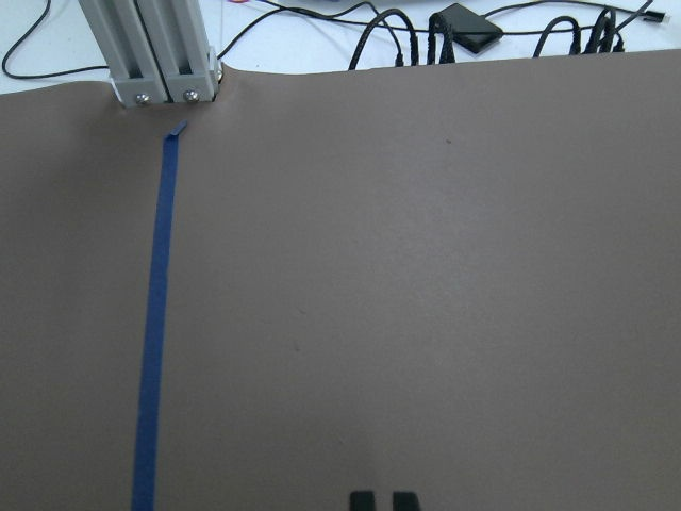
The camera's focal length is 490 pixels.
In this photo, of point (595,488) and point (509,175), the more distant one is point (509,175).
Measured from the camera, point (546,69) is 373 millimeters away.
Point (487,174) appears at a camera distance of 319 millimeters.
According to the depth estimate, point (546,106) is 352 millimeters from the camera.
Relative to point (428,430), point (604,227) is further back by 62 millimeters.
